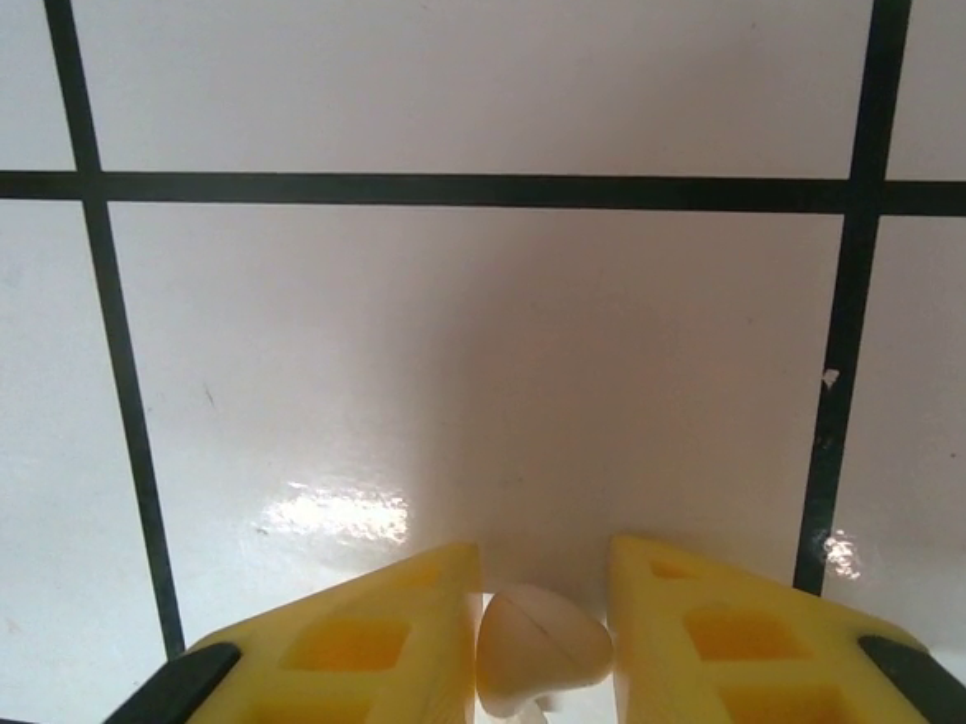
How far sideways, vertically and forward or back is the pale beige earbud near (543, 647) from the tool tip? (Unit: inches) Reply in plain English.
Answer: Estimate: 0.0 in to the right, 0.3 in down and 0.3 in back.
